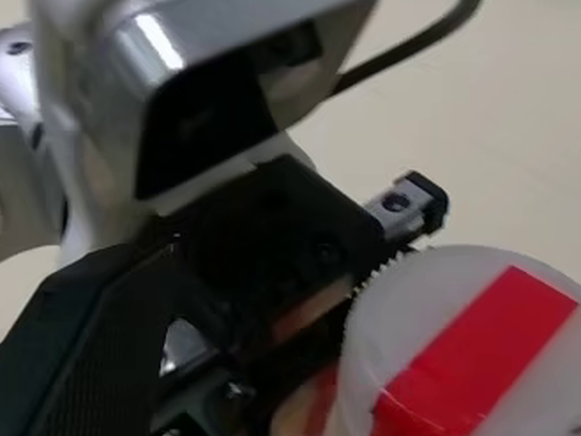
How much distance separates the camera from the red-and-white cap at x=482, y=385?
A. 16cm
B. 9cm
B
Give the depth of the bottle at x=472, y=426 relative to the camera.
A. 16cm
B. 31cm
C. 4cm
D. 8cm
D
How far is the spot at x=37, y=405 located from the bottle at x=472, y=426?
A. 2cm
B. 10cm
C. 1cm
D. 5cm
D
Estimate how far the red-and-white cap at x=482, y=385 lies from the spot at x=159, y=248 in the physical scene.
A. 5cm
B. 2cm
A
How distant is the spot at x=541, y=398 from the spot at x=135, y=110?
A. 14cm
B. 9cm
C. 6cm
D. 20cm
C
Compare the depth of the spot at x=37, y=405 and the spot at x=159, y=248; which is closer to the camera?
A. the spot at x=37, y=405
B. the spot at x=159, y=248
A
